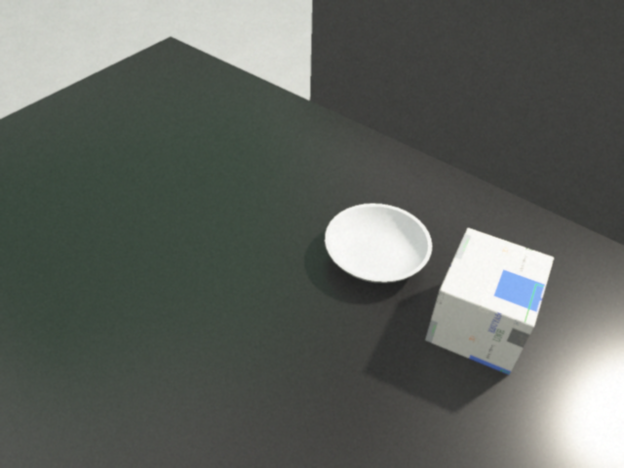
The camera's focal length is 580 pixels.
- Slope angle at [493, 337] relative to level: 90°
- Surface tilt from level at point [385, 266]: 0°
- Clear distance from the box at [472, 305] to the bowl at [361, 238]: 0.024 m
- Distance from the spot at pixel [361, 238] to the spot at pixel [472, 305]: 0.155 m
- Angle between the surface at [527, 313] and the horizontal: 0°
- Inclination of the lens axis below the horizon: 46°
